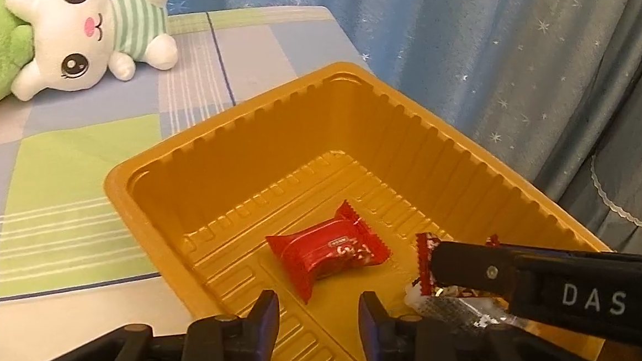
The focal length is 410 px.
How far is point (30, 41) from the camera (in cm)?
32.2
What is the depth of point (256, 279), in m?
0.260
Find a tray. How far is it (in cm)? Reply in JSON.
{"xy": [271, 165], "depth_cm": 30.5}
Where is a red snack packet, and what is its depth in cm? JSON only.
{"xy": [341, 242], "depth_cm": 25.1}
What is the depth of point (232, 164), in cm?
27.7
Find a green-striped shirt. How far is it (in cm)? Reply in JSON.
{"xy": [139, 21], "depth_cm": 37.8}
